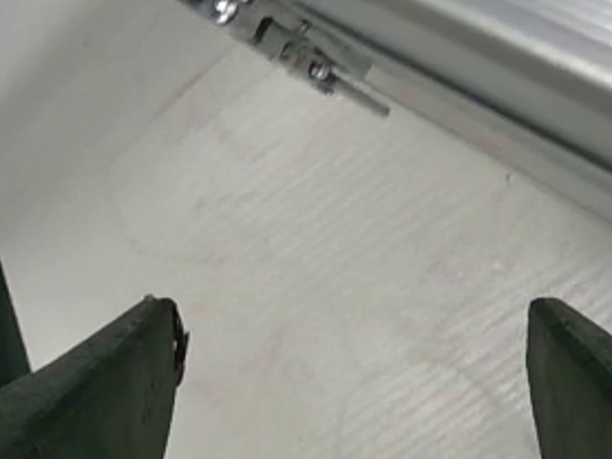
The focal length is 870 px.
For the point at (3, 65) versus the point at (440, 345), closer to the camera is the point at (440, 345).
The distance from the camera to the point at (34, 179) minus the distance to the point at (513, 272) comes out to 12.5 centimetres.
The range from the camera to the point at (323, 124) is 27.8 centimetres.
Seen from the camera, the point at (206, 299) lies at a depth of 29.0 centimetres.
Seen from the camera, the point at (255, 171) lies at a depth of 29.0 centimetres.
